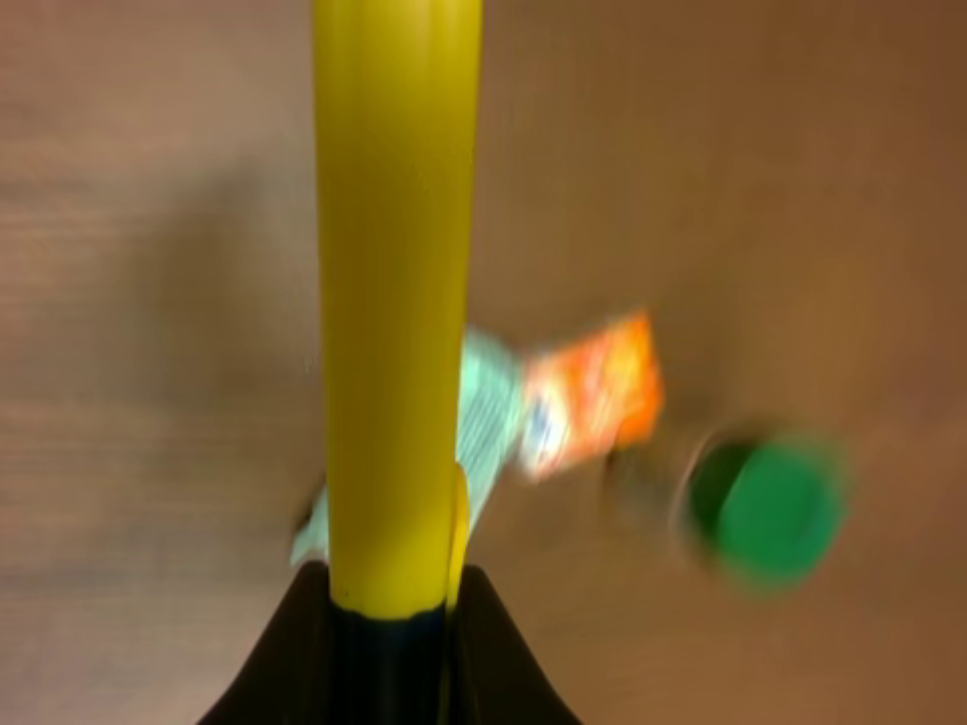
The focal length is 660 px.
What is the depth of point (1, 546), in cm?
27.6
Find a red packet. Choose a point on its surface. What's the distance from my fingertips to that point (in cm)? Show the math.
Where the fingertips would meet: pixel (401, 600), depth ≈ 9.5 cm
Red packet: pixel (595, 391), depth ≈ 31.3 cm
Ahead = object depth - fingertip depth = 31.3 - 9.5 = 21.8 cm
Right of the fingertips ≈ 9.2 cm
Down from the fingertips ≈ -2.0 cm
Distance = √(ahead² + right² + down²) = √(21.8² + 9.2² + (-2.0)²) = 23.7 cm
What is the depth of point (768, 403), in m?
0.37
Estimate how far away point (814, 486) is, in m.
0.27
